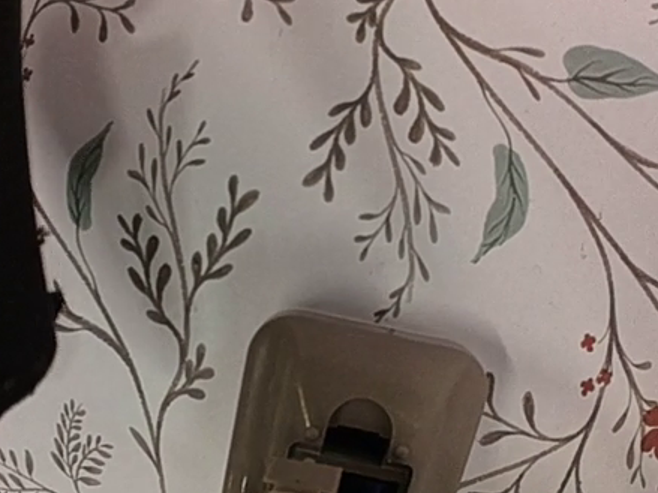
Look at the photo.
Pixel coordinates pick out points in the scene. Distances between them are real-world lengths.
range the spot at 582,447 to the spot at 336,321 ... 6.9 cm
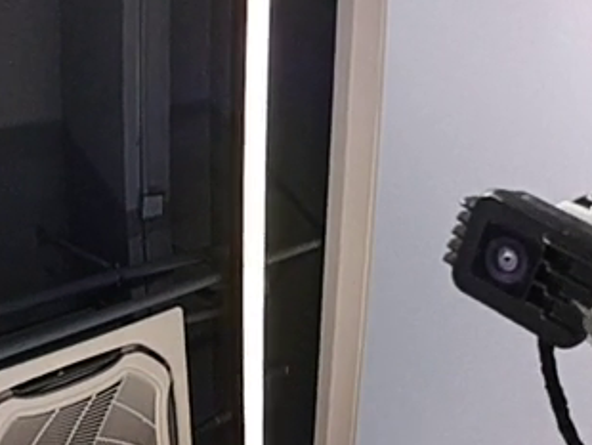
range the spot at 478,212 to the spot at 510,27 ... 54.7 cm
